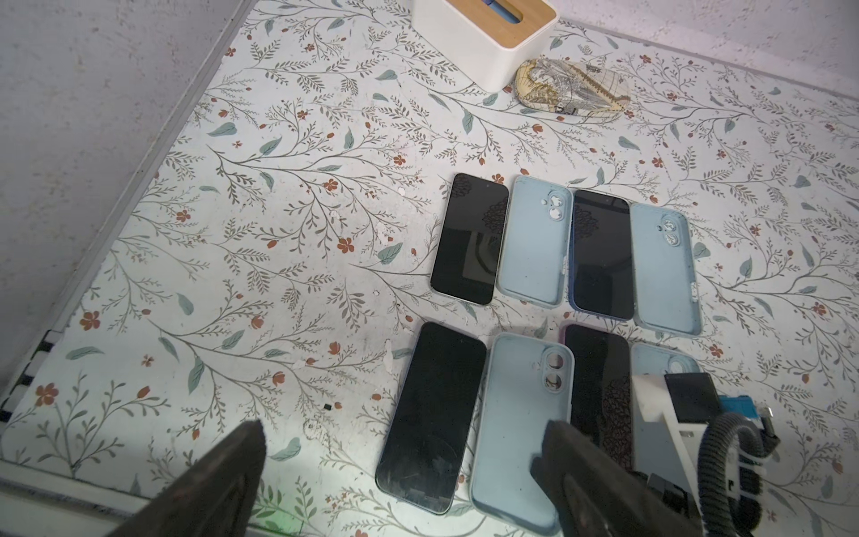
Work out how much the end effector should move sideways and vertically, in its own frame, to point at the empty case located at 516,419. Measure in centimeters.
The alignment correction needed for the empty case located at 516,419 in gripper coordinates is 10.4 centimeters right and 16.8 centimeters down.
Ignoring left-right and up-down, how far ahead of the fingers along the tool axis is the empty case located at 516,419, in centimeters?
I'd say 13.5 centimeters.
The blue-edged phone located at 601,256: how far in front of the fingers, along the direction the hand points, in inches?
9.9 inches ahead.
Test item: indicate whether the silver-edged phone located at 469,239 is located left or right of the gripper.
Right, I think.
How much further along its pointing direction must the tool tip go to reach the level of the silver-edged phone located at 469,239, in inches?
About 10.0 inches, forward only.
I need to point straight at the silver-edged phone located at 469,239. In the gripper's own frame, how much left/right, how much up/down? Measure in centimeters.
The gripper should go 6.9 centimeters right and 4.0 centimeters down.
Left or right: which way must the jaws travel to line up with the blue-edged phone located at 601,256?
Right for the blue-edged phone located at 601,256.
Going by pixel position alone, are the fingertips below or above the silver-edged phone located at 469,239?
In the 2D image, the fingertips are below the silver-edged phone located at 469,239.
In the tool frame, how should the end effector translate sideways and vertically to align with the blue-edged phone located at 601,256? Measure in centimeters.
The sideways and vertical offset from the gripper's axis to the blue-edged phone located at 601,256 is 22.4 centimeters right and 6.0 centimeters down.
